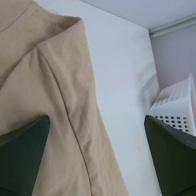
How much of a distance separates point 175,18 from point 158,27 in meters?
0.06

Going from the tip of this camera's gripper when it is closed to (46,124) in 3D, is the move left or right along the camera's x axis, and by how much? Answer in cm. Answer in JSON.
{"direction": "left", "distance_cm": 4.4}

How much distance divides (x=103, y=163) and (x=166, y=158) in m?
0.14

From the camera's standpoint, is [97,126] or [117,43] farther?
[117,43]

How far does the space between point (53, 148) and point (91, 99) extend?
7.3 centimetres

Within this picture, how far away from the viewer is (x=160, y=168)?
0.11 m

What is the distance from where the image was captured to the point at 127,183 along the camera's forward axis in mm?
279

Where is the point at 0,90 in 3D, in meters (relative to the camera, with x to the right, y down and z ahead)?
(-0.075, -0.006, 0.122)

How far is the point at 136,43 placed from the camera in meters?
0.42

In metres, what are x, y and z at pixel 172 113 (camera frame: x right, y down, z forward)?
(0.175, 0.037, 0.373)

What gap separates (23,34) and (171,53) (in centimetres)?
55.6

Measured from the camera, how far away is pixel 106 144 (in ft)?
0.75

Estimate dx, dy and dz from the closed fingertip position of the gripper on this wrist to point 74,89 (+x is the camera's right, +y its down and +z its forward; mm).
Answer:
(-24, -29, 32)

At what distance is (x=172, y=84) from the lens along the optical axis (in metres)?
0.60

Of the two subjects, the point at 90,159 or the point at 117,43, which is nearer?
the point at 90,159

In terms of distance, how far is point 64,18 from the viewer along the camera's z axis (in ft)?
0.62

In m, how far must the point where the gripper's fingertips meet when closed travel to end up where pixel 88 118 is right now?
0.04

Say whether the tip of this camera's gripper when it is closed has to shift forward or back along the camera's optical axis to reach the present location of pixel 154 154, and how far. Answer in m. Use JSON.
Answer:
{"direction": "back", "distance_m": 0.026}

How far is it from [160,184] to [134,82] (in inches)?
11.17

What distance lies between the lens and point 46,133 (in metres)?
0.14

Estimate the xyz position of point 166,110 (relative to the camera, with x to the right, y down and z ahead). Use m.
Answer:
(0.167, 0.031, 0.386)

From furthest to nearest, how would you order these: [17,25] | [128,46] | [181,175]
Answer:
1. [128,46]
2. [17,25]
3. [181,175]

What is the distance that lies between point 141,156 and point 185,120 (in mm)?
127

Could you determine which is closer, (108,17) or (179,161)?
(179,161)

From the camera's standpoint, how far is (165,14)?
0.43 meters

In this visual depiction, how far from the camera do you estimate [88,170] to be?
0.20 metres

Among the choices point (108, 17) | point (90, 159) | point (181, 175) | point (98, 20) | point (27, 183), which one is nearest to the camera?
point (181, 175)
